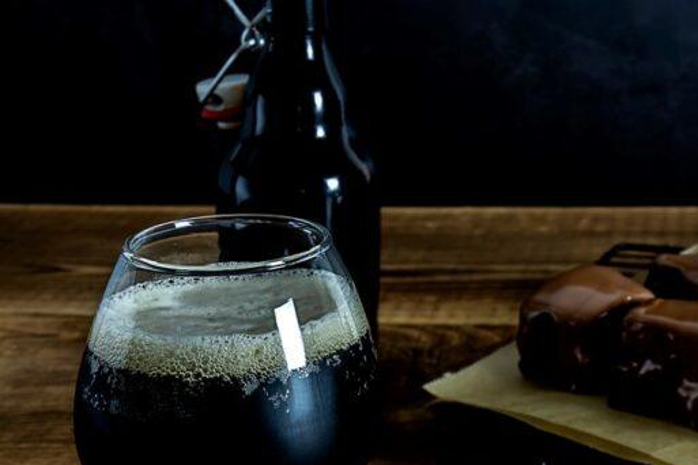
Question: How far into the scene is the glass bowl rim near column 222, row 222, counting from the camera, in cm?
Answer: 59.0

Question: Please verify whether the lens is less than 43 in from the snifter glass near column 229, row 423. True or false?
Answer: True

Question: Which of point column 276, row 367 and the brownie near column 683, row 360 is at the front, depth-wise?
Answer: point column 276, row 367

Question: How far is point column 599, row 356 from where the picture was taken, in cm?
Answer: 74.8

